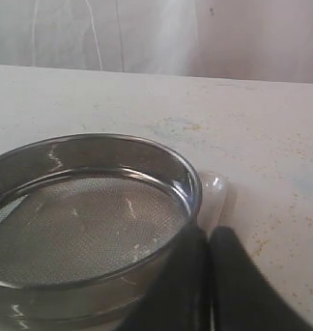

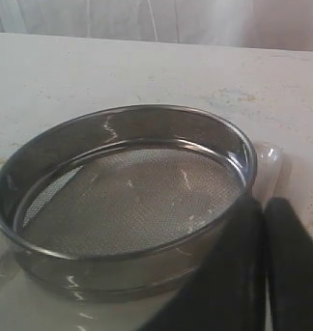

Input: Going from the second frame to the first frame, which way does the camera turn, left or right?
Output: Right
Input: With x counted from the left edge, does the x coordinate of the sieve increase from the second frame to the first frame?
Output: No
